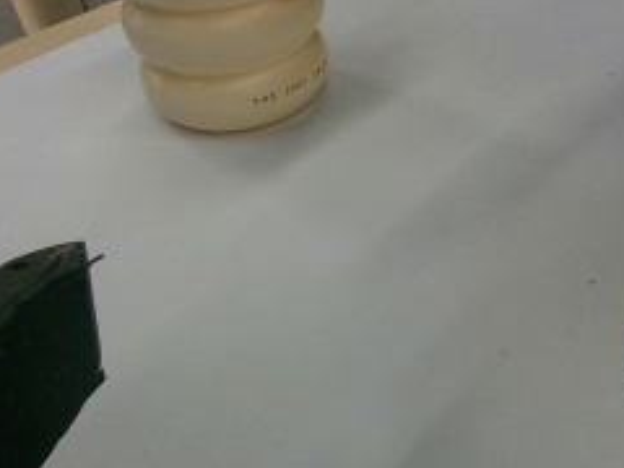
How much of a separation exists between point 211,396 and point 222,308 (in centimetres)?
3.7

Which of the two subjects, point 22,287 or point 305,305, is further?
point 305,305

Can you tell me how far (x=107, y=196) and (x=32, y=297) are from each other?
0.206m

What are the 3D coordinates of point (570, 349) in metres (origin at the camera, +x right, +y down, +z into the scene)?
(0.088, 0.039, 0.191)

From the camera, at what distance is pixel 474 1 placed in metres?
0.386

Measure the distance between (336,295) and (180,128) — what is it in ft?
0.474

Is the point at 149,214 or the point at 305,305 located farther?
the point at 149,214

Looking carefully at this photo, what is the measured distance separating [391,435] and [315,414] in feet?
0.082

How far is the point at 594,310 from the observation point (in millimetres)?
201

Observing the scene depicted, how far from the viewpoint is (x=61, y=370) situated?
8.2cm

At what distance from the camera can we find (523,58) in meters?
0.327

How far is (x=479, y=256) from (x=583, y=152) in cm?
8.7

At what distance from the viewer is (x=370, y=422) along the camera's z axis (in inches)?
7.10

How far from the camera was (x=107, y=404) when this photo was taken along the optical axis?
0.635 ft

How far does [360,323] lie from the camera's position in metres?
0.207

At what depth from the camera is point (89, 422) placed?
189mm

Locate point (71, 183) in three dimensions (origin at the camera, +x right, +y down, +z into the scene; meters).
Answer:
(-0.120, -0.025, 0.281)

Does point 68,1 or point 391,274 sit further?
point 68,1

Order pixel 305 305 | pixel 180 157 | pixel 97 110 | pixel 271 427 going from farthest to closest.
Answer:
pixel 97 110 → pixel 180 157 → pixel 305 305 → pixel 271 427

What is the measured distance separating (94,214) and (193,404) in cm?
11.6

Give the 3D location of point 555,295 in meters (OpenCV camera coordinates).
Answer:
(0.090, 0.023, 0.208)

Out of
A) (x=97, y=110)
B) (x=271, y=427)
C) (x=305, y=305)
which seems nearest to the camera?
(x=271, y=427)

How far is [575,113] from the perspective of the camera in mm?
286
